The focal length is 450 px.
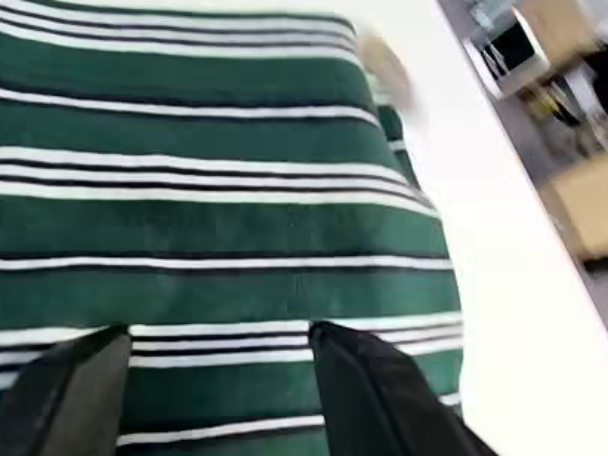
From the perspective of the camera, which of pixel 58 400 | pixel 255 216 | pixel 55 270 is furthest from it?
pixel 255 216

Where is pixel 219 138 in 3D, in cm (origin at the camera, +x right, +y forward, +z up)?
(-2.6, 13.8, 2.7)

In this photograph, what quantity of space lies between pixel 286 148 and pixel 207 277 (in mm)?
56

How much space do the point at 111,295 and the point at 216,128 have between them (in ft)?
0.21

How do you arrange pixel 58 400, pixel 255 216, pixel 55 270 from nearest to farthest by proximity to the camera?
1. pixel 58 400
2. pixel 55 270
3. pixel 255 216

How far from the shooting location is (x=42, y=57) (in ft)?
0.38

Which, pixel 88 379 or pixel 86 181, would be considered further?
pixel 86 181

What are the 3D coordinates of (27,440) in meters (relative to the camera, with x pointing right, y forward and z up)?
(-0.037, 0.053, -0.028)

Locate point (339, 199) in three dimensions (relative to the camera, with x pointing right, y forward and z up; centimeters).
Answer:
(1.1, 15.2, 0.9)

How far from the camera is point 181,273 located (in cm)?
11.1

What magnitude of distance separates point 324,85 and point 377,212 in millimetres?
52

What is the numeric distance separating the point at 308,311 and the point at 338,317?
0.43 inches

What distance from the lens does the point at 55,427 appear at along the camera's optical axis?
2.24 inches

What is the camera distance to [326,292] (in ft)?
0.45

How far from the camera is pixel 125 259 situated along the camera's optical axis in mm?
104

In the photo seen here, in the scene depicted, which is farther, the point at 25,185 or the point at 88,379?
the point at 25,185

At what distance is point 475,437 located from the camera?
64mm

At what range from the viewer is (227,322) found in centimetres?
11.4

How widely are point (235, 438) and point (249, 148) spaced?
0.09m

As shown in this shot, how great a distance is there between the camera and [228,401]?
10.6cm

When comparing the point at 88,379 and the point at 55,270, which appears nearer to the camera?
the point at 88,379

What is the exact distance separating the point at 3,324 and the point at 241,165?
79 mm

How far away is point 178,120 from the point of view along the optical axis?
0.433 feet
